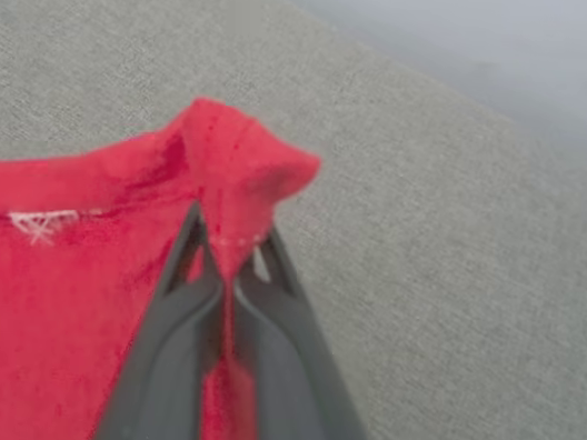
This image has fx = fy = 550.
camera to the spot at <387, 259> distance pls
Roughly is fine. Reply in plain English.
The camera sees the spot at <387, 259> at a depth of 260 mm.
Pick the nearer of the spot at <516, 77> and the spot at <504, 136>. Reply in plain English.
Between the spot at <516, 77> and the spot at <504, 136>, the one that comes first in depth is the spot at <504, 136>.
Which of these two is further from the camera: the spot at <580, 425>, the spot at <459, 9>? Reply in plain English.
Comparing the spot at <459, 9> and the spot at <580, 425>, the more distant object is the spot at <459, 9>.
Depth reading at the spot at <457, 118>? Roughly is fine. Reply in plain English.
The range from the camera to the spot at <457, 118> is 323 mm.
